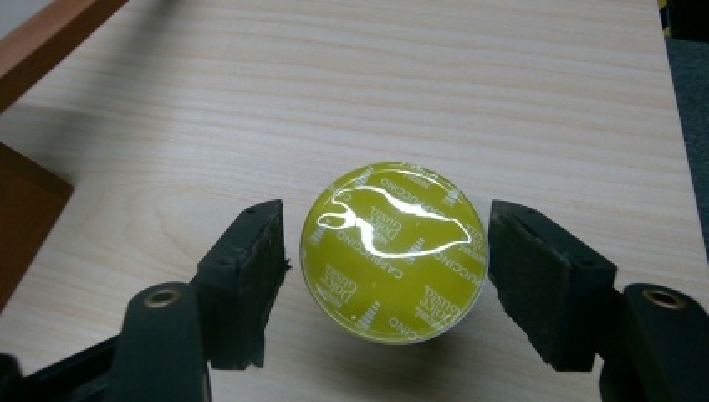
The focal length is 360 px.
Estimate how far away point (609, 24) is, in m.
0.181
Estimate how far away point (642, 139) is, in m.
0.152
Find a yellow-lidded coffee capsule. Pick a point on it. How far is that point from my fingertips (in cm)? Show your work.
Where the fingertips would meet: at (382, 221), depth ≈ 11.2 cm
Yellow-lidded coffee capsule: at (395, 238), depth ≈ 8.5 cm
Forward = object depth - fingertip depth = 8.5 - 11.2 = -2.7 cm
Right of the fingertips ≈ 0.1 cm
Down from the fingertips ≈ 0.2 cm
Distance = √(forward² + right² + down²) = √((-2.7)² + 0.1² + 0.2²) = 2.7 cm
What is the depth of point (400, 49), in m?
0.182
